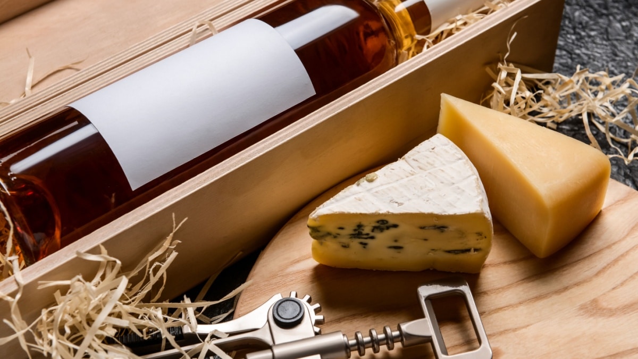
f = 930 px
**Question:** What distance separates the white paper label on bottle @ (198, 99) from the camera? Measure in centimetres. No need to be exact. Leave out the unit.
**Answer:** 51

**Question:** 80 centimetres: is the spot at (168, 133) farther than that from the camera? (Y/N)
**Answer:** N

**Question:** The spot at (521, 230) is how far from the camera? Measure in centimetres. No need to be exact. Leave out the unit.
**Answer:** 54

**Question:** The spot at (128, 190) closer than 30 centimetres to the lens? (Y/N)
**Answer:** N

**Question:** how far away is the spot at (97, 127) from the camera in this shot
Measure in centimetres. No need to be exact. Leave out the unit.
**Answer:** 50

